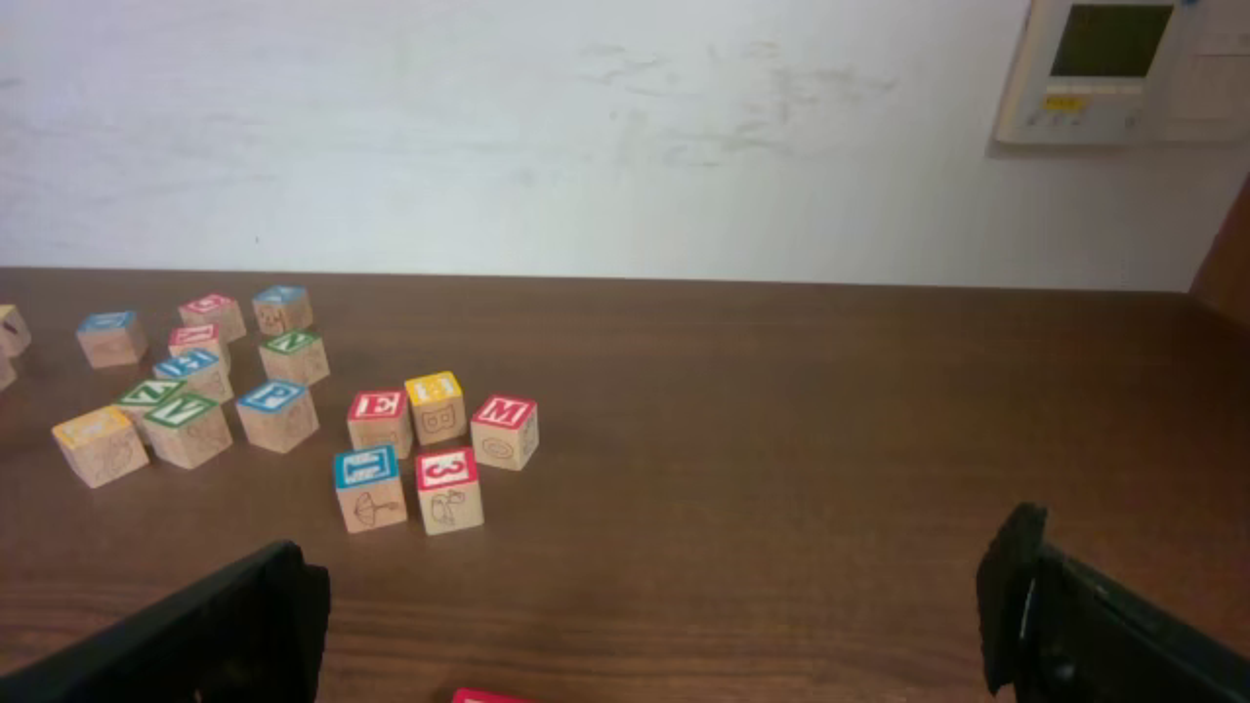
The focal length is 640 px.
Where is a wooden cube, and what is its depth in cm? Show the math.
Position in the image: (366, 469)
Edge pixels: (362, 451), (376, 526)
Size in the image = sqrt((376 - 362)**2 + (526 - 451)**2) = 76 px
Physical size ~ 4.0 cm
Depth = focal length * physical size / size in the image = 640 * 4.0 / 76 = 33.7 cm
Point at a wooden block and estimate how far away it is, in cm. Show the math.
Position in the image: (98, 438)
Edge pixels: (86, 414), (114, 476)
Size in the image = sqrt((114 - 86)**2 + (476 - 414)**2) = 68 px
Physical size ~ 3.9 cm
Depth = focal length * physical size / size in the image = 640 * 3.9 / 68 = 36.7 cm
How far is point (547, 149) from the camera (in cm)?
57.1
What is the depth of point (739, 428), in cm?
41.6
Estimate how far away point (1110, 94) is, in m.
0.535
